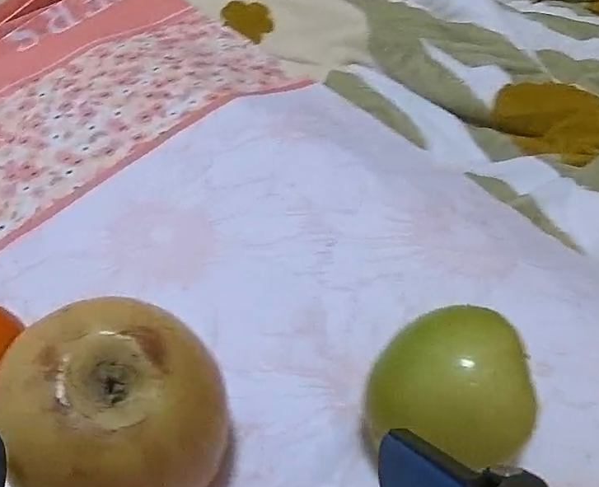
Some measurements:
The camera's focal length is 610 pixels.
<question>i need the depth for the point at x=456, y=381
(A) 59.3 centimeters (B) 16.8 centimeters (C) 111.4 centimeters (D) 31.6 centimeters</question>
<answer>(B)</answer>
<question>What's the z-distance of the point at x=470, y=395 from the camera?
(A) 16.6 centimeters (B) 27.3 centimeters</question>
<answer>(A)</answer>
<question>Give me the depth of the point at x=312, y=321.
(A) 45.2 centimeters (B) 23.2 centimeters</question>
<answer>(B)</answer>
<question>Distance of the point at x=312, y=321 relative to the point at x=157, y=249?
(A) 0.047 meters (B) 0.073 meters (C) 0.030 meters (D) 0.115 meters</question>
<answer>(B)</answer>
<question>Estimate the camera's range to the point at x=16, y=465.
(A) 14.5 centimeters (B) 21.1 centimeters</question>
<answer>(A)</answer>
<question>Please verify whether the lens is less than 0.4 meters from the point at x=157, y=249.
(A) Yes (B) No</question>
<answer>(A)</answer>
